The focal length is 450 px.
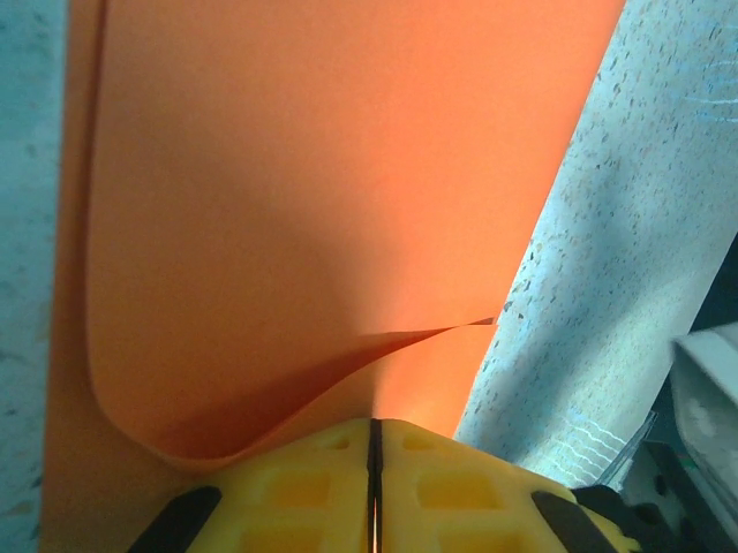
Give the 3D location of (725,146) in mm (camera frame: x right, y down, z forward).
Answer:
(201, -73, 250)

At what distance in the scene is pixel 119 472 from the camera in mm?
55

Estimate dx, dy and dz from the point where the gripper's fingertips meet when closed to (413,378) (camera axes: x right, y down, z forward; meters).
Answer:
(0.008, -0.012, 0.004)

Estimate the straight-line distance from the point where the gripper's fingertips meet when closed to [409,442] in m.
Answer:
0.018

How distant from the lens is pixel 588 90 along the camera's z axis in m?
0.103

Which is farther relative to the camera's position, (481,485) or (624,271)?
(624,271)

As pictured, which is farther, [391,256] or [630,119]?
[630,119]

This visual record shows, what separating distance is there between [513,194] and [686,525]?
118mm

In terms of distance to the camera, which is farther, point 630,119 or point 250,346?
point 630,119

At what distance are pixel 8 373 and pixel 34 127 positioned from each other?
2.4 centimetres

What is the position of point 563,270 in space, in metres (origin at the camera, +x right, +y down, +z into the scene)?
(0.061, -0.002, 0.140)

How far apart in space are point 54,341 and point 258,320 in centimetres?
2.4

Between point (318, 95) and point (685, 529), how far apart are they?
6.32 inches

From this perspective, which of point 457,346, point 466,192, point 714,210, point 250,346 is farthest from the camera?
point 714,210

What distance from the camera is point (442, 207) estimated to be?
80mm

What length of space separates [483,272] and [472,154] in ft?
0.100

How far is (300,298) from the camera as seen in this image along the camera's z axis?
65mm

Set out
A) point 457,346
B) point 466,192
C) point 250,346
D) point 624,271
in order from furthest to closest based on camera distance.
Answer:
point 624,271, point 457,346, point 466,192, point 250,346

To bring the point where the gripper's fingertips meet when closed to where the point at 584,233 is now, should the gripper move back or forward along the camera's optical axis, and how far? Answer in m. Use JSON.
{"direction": "forward", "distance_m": 0.048}

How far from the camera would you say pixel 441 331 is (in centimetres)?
9.8

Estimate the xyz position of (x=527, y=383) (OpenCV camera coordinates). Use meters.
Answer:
(0.056, 0.038, 0.158)

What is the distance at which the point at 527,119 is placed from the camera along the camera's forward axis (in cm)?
8.9

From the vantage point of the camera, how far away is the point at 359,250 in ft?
0.230

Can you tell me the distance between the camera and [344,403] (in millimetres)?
83

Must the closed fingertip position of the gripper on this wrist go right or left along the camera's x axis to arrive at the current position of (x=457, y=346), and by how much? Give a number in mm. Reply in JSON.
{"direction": "right", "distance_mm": 19}

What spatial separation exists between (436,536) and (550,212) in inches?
3.49

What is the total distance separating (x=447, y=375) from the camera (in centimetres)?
10.8
